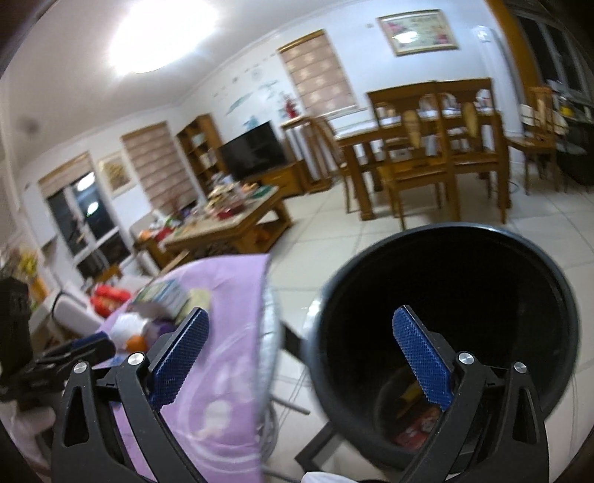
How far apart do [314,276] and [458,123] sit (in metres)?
1.45

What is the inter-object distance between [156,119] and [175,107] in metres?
0.62

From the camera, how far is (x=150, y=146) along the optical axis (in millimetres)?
3321

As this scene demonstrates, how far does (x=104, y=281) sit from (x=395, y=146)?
13.032 feet

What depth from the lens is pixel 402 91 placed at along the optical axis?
0.93m

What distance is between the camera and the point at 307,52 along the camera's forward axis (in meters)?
2.51

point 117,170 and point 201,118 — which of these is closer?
point 117,170

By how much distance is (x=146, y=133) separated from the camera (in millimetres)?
3218

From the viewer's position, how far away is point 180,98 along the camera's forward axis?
356.6 centimetres

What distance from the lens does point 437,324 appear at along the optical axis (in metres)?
0.28

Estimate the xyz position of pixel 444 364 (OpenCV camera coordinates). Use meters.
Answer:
(0.050, 0.040, 0.060)

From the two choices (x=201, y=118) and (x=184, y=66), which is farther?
(x=201, y=118)

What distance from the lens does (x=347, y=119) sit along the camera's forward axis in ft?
9.75

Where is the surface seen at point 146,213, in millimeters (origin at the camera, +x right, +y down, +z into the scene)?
(-2616, -598, 3298)

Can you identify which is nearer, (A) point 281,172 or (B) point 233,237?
(B) point 233,237

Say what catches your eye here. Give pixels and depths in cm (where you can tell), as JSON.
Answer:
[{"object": "table", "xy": [223, 390], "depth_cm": 17.7}, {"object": "bin", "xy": [446, 334]}, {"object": "TV", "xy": [256, 152], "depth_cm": 342.5}]

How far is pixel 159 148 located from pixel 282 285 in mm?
3806

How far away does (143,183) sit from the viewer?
3.25 m
